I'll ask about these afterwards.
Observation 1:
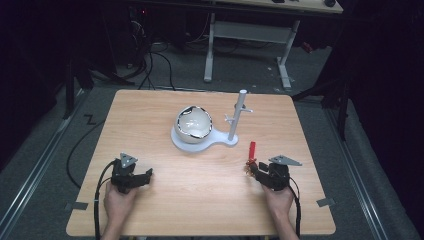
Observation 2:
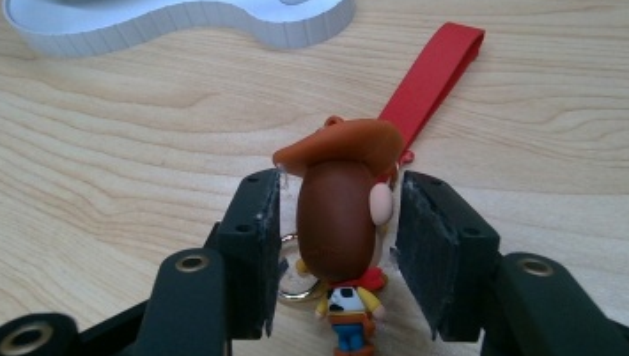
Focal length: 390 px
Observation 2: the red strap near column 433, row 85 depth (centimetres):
15.3
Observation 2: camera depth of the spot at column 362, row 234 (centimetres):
8.8
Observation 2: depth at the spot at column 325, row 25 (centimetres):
19.3
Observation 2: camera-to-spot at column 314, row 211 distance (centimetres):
9.1
